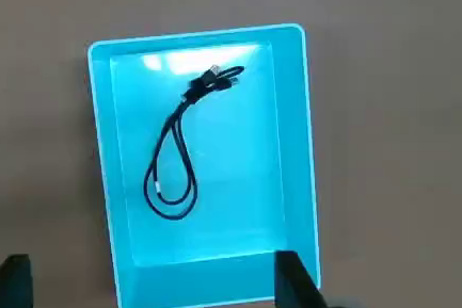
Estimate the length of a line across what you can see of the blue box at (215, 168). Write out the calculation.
Actual size ~ 24.8 cm
Endpoints: (104, 179), (312, 160)
Apparent size = sqrt((312 - 104)**2 + (179 - 160)**2) = 209 px
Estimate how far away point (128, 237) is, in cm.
56.5
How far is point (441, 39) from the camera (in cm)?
56.8
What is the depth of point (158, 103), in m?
0.558
